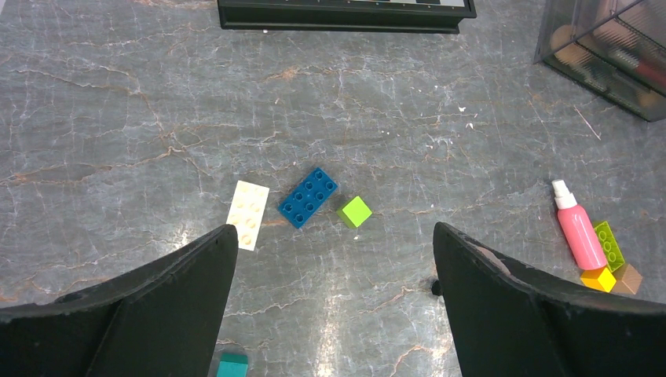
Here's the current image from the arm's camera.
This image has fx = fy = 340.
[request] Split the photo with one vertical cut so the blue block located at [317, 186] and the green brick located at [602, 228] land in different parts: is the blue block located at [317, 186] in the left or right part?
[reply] left
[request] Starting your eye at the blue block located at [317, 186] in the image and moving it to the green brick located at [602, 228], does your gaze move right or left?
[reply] right
